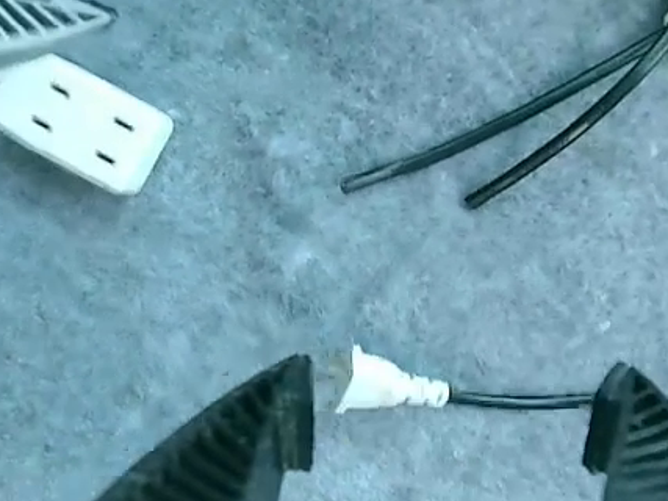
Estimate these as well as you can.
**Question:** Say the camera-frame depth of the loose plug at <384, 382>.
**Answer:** 23.2 centimeters.

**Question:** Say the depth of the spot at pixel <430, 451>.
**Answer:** 25.4 centimeters.

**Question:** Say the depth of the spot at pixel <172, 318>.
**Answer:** 24.4 centimeters.

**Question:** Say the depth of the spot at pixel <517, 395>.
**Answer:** 25.4 centimeters.

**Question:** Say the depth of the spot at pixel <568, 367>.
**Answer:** 25.5 centimeters.

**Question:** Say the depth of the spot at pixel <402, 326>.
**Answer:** 24.9 centimeters.

